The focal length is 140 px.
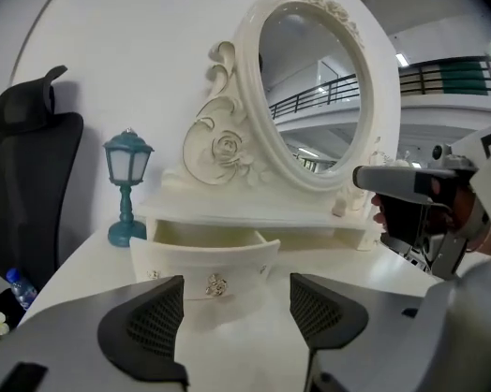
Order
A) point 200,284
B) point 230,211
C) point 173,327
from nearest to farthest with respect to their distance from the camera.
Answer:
point 173,327 → point 200,284 → point 230,211

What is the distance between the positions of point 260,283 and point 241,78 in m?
0.368

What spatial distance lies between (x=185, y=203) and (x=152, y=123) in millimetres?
253

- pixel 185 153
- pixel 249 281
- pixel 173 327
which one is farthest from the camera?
pixel 185 153

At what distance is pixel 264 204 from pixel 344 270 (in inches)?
9.48

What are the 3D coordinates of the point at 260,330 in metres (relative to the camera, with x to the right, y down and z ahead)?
(0.020, 0.151, 0.120)

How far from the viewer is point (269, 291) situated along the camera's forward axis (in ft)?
0.599

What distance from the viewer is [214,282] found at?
14.0cm

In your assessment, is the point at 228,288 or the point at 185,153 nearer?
the point at 228,288

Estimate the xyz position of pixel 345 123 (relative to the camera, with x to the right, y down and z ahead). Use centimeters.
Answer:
(240.8, -177.3, 286.2)

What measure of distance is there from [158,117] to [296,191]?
39.7 centimetres

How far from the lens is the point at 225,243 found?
0.207 m

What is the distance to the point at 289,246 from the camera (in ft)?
1.070

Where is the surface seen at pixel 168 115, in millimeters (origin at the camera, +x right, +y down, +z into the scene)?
(-184, -200, 292)

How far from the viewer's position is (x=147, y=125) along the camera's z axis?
0.933 feet

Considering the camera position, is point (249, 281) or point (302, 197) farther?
point (302, 197)

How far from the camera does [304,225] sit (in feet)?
0.801

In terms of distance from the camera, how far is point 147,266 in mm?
115

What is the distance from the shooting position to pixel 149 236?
0.486 ft

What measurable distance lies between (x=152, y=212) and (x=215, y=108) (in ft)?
0.738

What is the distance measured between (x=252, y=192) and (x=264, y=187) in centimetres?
3.3

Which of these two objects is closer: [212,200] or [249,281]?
[249,281]

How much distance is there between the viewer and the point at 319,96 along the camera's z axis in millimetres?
3844
